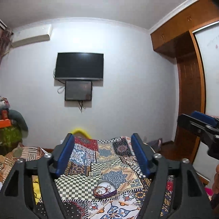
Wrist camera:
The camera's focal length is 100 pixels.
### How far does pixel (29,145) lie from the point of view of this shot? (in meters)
1.34 meters

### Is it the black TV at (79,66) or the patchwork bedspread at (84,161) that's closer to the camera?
the patchwork bedspread

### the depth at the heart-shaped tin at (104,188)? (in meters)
0.36 meters

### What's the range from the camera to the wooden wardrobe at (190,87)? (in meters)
1.60 meters

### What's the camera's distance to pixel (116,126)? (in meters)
1.71 meters

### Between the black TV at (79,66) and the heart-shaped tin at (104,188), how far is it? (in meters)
1.50 meters

